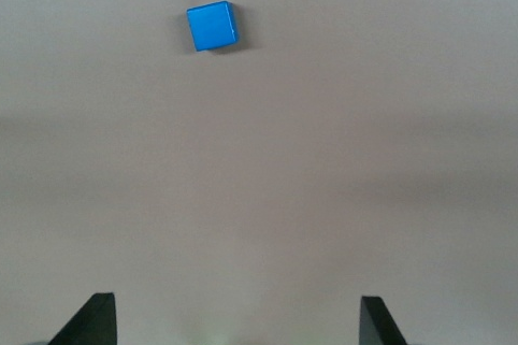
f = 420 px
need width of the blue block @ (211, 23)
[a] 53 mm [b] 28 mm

a

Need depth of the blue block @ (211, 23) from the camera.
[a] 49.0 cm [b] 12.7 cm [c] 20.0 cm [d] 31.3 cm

a

